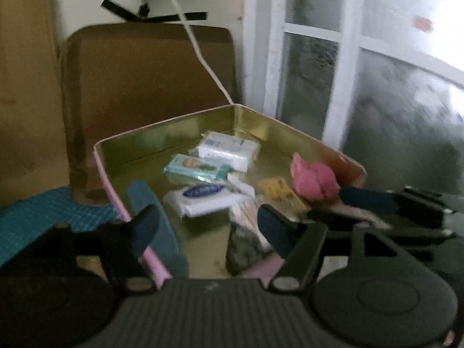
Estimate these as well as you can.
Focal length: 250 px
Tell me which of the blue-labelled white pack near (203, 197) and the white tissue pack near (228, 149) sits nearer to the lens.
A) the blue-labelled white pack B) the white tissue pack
A
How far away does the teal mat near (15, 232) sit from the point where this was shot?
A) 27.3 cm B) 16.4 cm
A
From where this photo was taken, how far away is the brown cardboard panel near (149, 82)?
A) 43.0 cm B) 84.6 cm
A
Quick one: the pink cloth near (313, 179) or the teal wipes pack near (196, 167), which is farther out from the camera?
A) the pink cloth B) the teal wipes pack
B
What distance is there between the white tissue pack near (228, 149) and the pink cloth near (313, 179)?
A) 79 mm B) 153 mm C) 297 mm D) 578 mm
B
